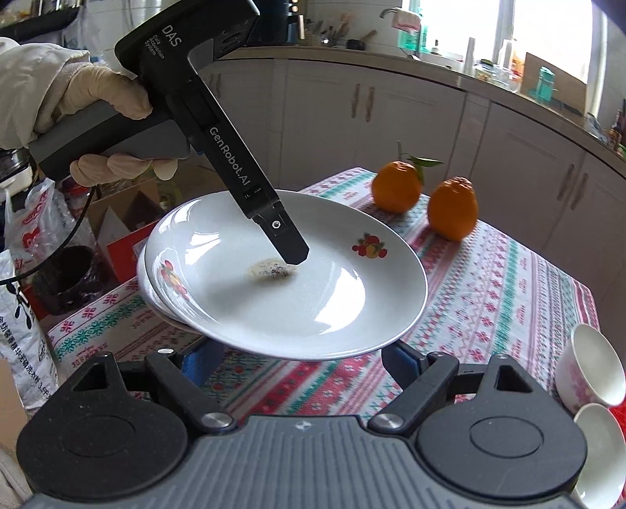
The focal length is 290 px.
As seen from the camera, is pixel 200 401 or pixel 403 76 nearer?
pixel 200 401

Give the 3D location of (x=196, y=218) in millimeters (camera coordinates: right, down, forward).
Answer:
(-72, -34, 187)

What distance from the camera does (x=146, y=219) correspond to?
998mm

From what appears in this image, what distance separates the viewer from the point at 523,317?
0.947ft

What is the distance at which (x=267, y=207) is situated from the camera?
0.153 m

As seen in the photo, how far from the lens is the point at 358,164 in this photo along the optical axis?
1.127 m

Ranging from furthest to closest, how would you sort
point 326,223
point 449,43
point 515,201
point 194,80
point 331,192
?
point 449,43 > point 515,201 > point 331,192 > point 326,223 > point 194,80

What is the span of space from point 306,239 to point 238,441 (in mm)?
177

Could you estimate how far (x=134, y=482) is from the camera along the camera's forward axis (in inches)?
1.34

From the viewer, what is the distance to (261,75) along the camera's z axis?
1.130 m

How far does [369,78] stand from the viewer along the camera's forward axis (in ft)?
2.933

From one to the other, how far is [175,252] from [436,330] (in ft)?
0.799

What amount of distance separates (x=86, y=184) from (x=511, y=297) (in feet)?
1.550

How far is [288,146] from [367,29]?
2.699 ft

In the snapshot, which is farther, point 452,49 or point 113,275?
point 452,49

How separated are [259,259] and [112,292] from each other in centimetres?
18.7

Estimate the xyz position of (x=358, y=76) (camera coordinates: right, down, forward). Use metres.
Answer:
(0.210, -0.721, 0.912)

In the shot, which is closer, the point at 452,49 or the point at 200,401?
the point at 200,401

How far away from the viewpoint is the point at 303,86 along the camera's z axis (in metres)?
1.062

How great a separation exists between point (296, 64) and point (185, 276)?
3.990 ft

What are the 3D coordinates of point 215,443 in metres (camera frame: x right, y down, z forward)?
(-0.017, 0.035, 0.049)

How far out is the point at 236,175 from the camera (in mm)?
138

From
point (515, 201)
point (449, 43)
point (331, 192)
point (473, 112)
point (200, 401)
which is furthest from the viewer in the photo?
point (449, 43)
